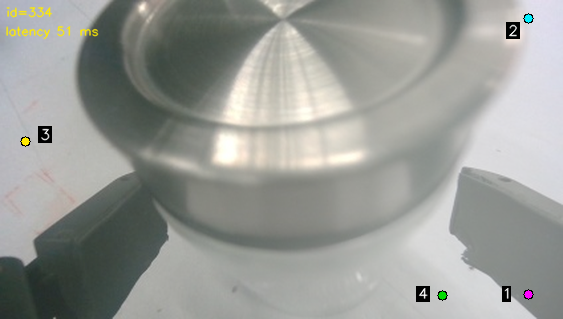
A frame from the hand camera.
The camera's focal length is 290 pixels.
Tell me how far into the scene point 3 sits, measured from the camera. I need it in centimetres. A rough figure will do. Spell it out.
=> twenty centimetres
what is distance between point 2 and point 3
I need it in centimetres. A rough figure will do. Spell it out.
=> thirty-six centimetres
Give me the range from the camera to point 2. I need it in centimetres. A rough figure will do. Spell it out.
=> twenty centimetres
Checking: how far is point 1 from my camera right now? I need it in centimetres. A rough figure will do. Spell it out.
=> seven centimetres
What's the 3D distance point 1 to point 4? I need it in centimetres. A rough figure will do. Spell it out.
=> five centimetres
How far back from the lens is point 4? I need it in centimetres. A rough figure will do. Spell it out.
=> eleven centimetres
